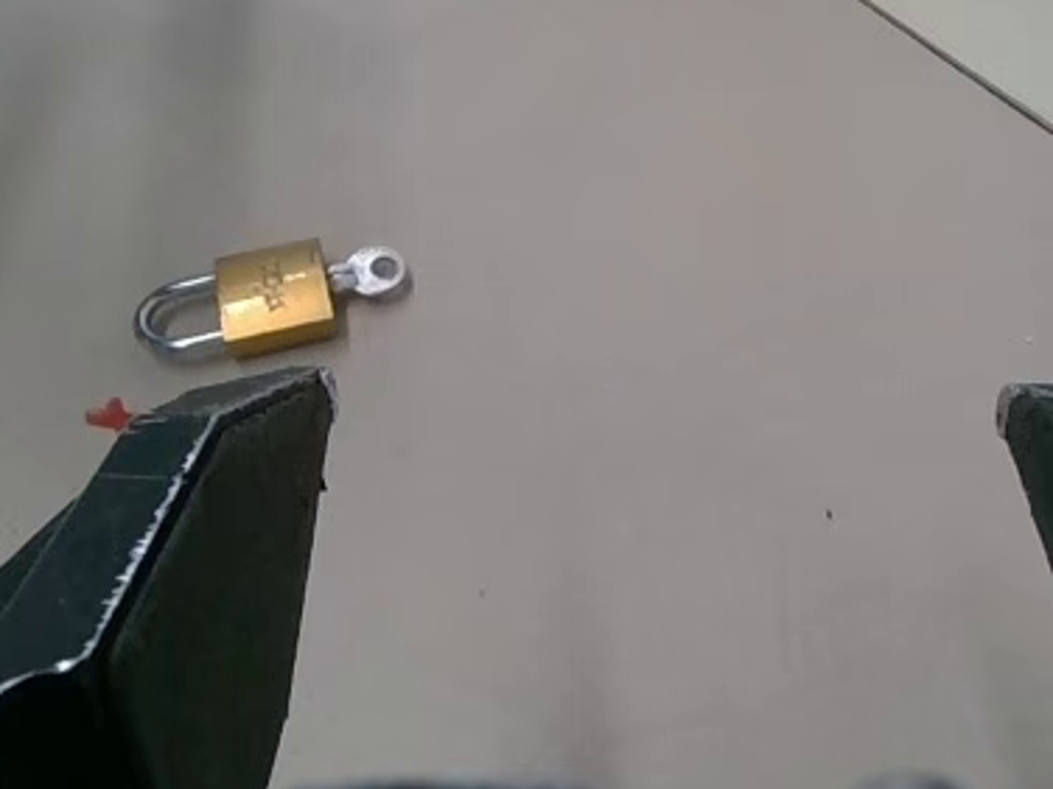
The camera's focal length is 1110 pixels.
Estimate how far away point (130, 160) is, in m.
0.27
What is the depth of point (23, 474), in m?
0.22
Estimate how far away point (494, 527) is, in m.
0.21
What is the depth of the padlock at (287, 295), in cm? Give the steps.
Physical span ≈ 5.9 cm
Opposite edges: (134, 326), (406, 272)
Apparent span = √((406 - 134)² + (326 - 272)²) = 277 px
Distance from the camera = focal length · physical span / apparent span = 1110 · 5.9 / 277 = 23.6 cm
